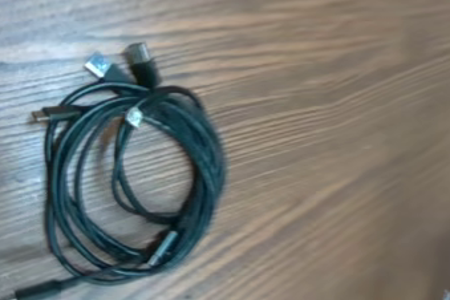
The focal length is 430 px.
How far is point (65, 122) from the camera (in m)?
0.279
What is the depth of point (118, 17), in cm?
29.4
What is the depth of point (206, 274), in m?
0.334
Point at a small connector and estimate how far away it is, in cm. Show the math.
Location: (141, 61)
Edges: (131, 44), (153, 88)
Size in pixels = sqrt((153 - 131)^2 + (88 - 44)^2) = 49 px
Real size ≈ 3.3 cm
Distance = focal length * real size / size in pixels = 430 * 3.3 / 49 = 29.0 cm
